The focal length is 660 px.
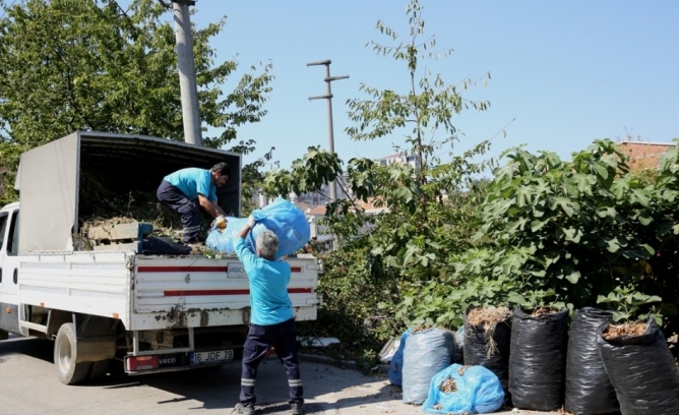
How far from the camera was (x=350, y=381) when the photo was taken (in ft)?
25.3

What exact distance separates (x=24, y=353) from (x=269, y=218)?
19.0ft

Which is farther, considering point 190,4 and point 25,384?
point 190,4

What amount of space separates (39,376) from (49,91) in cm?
793

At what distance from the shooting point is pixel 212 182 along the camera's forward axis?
8.11 metres

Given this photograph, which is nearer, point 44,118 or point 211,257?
point 211,257

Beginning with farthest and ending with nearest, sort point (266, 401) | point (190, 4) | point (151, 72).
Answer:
point (151, 72)
point (190, 4)
point (266, 401)

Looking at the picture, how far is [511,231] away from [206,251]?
3.13 meters

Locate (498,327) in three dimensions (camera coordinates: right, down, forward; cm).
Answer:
(150, 113, 623)

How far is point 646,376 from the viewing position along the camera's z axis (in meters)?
5.08

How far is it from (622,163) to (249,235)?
375 cm

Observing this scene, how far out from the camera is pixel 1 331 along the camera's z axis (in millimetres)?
10049

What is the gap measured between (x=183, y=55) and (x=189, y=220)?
4.47 m

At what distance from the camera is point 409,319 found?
815cm

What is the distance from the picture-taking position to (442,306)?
23.8 feet

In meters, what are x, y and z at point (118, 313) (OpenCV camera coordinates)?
(-2.10, 1.01, 6.24)

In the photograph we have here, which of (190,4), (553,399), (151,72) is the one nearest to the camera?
(553,399)

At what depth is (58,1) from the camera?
1477cm

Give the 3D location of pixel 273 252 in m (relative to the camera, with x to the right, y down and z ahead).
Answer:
(-0.62, 0.43, 6.20)

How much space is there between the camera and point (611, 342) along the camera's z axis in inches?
206

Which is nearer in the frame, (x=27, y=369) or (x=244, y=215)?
(x=27, y=369)

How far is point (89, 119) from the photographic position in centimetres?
1411

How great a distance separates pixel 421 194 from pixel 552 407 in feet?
11.2
